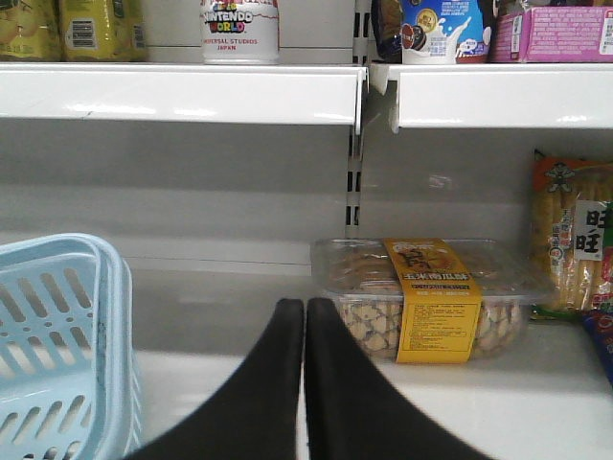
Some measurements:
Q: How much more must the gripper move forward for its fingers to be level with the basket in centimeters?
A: Approx. 27.8 cm.
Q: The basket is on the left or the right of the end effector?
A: Left.
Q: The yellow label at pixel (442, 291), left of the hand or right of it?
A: Right.
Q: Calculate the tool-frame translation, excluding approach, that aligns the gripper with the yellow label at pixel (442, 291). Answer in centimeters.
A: Right by 13.0 cm / down by 15.8 cm.
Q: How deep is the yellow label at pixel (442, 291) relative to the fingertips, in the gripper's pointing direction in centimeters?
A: Approx. 28.9 cm.
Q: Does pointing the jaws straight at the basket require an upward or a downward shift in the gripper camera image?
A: Down.
